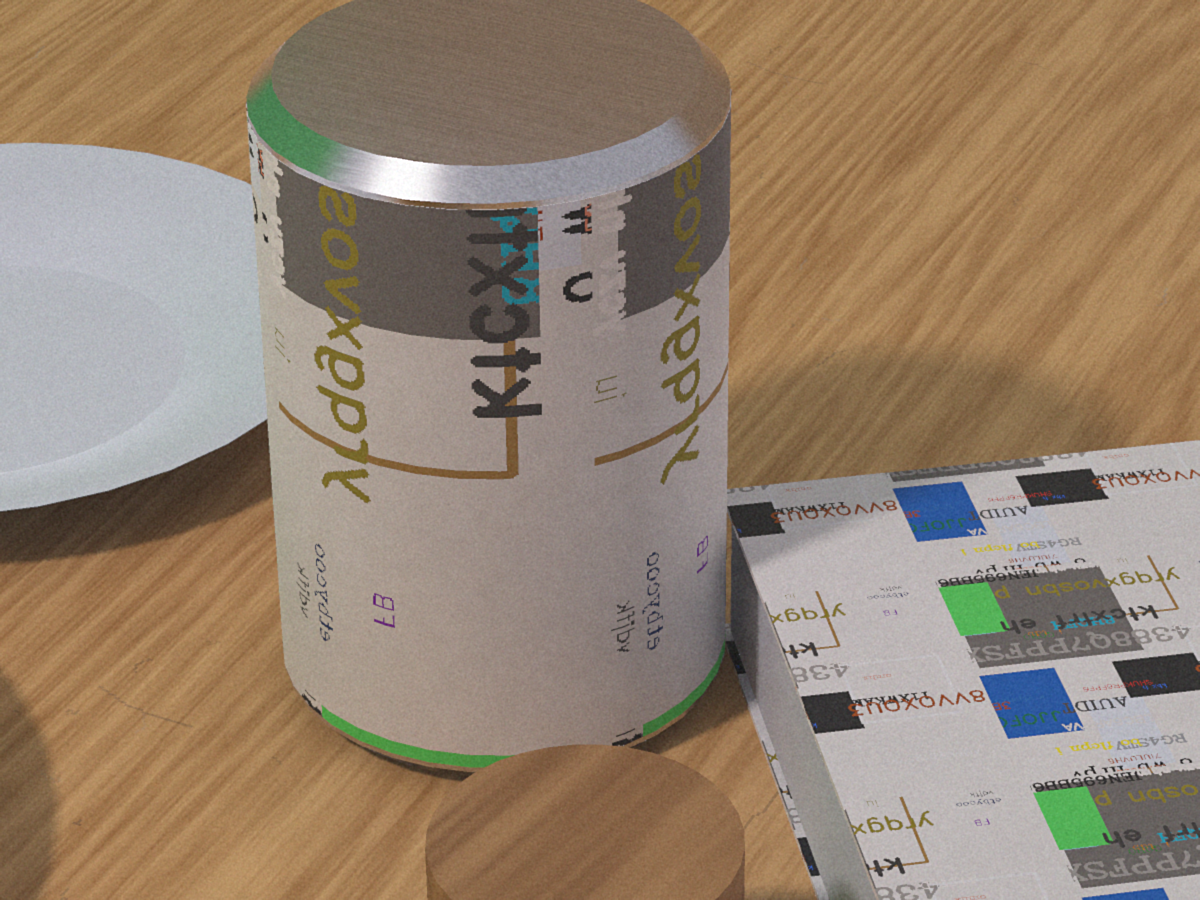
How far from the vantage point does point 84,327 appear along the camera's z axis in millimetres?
693

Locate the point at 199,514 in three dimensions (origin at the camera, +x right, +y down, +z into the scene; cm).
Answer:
(-7.2, 1.2, 64.3)

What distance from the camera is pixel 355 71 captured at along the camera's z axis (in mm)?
545

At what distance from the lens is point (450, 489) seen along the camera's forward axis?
21.36 inches

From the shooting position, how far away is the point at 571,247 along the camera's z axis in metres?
0.523

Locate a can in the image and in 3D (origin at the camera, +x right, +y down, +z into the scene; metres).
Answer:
(495, 370), at (-0.015, -0.012, 0.531)

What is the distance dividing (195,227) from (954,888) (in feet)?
0.869

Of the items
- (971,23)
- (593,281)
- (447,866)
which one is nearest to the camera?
(447,866)

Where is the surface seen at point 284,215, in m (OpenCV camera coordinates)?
(-0.047, -0.035, 0.535)

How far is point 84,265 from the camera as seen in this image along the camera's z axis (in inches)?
28.03

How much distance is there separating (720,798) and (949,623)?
76 mm

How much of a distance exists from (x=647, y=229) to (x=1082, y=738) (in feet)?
0.328

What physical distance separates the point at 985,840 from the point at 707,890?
0.171 ft

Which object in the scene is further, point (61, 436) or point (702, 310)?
point (61, 436)

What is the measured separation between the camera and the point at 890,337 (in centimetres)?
69.5

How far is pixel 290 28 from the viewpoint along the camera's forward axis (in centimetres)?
81.7

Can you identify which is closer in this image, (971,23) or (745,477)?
(745,477)

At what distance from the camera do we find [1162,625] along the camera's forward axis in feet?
1.840
